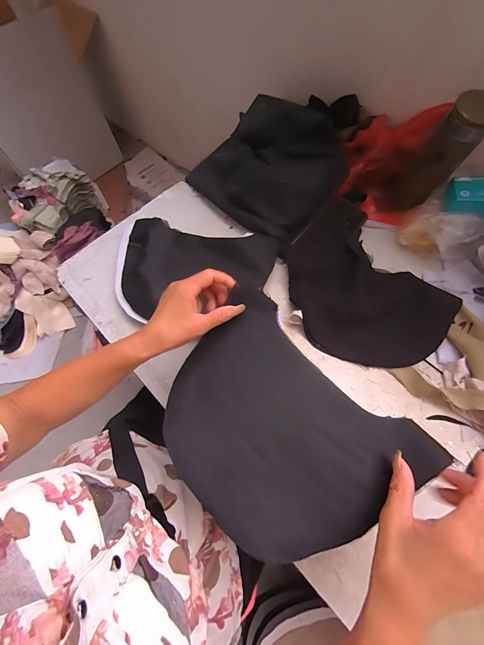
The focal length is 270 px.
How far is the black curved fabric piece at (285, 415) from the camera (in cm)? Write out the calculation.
Opposite edges: (184, 362), (375, 525)
True size ≈ 26.8 cm
Apparent size = √((375 - 184)² + (525 - 362)²) = 251 px
Depth = focal length · true size / apparent size = 270 · 26.8 / 251 = 28.8 cm
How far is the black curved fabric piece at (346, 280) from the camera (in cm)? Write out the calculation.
Opposite edges: (295, 240), (427, 358)
True size ≈ 30.1 cm
Apparent size = √((427 - 295)² + (358 - 240)²) = 177 px
Depth = focal length · true size / apparent size = 270 · 30.1 / 177 = 45.9 cm
